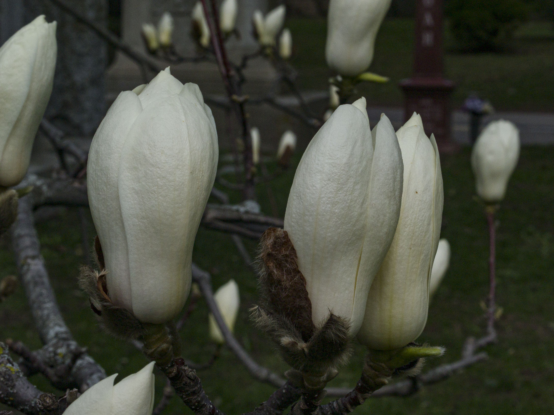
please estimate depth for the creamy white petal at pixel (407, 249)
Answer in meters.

0.272 m or so.

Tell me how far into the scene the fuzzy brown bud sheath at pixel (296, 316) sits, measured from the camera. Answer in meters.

Looks like 0.270 m.

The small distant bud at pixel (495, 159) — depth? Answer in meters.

Depth: 0.588 m.

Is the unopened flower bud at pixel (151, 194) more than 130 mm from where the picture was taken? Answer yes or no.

Yes

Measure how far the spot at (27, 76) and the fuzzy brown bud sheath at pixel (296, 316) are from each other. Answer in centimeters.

Around 11.5 cm.

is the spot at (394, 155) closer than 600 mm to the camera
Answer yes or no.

Yes

